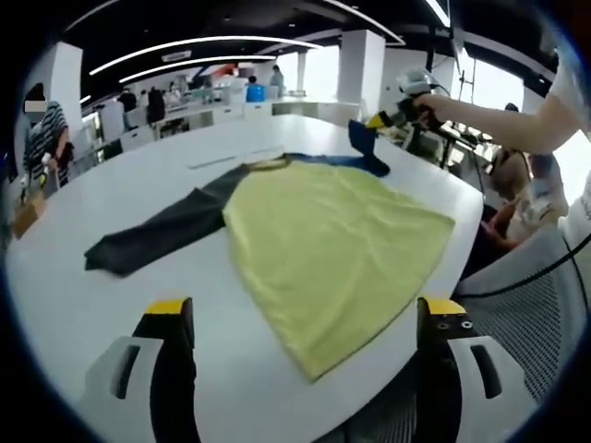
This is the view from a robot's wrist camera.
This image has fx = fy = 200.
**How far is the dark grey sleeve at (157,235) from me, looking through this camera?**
242 millimeters

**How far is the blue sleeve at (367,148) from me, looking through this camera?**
455 millimeters

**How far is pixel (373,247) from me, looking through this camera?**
258 millimeters

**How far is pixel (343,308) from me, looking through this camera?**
186 millimeters

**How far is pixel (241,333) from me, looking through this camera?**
158 millimeters

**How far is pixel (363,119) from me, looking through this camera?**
3207 millimeters

